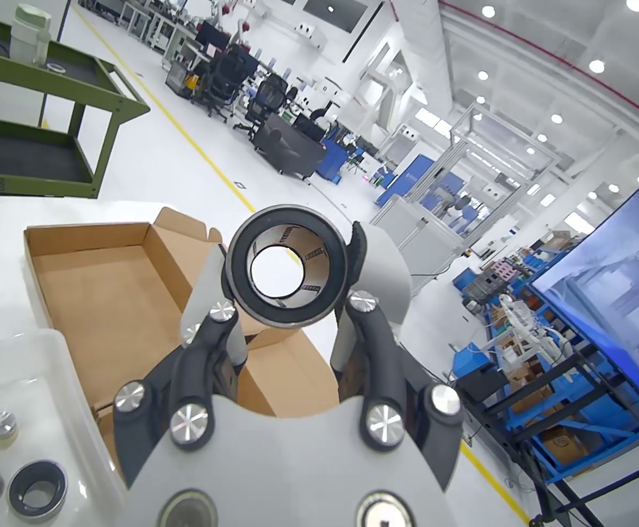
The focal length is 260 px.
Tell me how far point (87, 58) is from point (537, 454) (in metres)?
3.545

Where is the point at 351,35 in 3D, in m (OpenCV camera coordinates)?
(0.763, -5.298, 5.553)

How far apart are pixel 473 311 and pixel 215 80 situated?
5.275 m

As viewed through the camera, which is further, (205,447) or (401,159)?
(401,159)

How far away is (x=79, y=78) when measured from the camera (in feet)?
2.119

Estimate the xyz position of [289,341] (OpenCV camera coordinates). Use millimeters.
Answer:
(-78, 194, 660)

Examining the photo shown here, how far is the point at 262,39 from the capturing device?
19.497 feet

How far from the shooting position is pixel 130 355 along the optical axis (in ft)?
1.344

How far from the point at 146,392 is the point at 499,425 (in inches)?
101.87

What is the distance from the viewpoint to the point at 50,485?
235 mm

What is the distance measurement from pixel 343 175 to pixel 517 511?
19.970 feet

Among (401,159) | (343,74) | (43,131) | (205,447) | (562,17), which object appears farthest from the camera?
(401,159)

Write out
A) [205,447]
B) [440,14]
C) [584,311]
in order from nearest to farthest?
[205,447]
[584,311]
[440,14]

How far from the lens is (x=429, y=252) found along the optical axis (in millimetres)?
2780

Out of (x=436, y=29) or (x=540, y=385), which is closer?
(x=540, y=385)

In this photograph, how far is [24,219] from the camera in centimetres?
43.2

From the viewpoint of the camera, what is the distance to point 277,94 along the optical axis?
143.25 inches

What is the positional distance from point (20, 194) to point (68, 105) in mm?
1793

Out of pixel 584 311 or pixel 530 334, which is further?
pixel 530 334

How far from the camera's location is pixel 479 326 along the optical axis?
398.0 centimetres

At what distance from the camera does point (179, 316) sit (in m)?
0.511

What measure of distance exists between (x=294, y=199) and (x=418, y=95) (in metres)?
5.411

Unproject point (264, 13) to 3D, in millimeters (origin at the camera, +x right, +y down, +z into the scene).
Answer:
(-1360, -6260, 5765)
